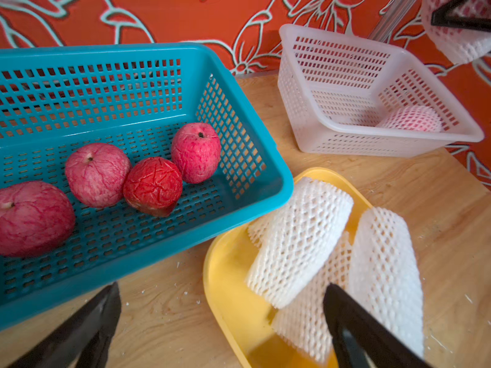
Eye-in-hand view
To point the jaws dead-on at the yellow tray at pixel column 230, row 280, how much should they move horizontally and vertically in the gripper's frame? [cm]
Right 1.0 cm, down 13.4 cm
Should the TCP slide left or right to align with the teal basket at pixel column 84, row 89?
Left
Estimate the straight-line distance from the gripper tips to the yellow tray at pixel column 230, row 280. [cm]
17.5 cm
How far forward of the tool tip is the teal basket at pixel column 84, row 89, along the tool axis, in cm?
23.1 cm
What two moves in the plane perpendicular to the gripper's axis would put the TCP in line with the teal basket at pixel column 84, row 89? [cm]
Left 18.3 cm, up 6.3 cm
